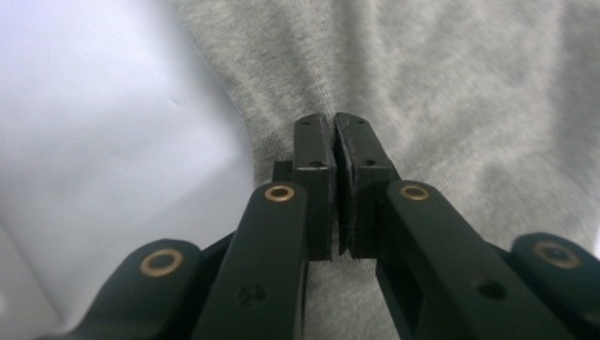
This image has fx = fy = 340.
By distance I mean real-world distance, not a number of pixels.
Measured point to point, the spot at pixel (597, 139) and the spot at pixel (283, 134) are 11.0 cm apart.
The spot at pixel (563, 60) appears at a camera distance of 12.0 cm.
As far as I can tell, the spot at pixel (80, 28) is 10.7 cm from the camera.
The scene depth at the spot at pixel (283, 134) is 9.9 cm.
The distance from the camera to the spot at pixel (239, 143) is 10.4 cm.
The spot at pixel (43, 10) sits 10.6 cm from the camera.
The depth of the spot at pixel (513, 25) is 11.9 cm.
